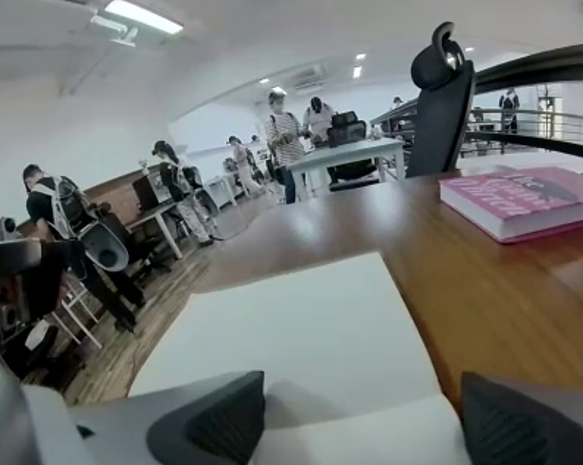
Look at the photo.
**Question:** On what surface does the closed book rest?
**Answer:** The closed book rests on the brown wooden table.

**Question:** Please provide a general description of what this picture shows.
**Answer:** The picture shows a wide-angle view from a gripper over a wooden table with blank white pages and a pink book, while several people stand among desks and chairs in the room beyond.

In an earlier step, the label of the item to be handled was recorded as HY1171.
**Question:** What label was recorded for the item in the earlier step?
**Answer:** HY1171

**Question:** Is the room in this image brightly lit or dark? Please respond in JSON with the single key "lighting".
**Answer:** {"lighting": "brightly lit"}

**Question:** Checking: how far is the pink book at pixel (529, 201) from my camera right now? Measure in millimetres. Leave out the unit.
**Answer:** 144

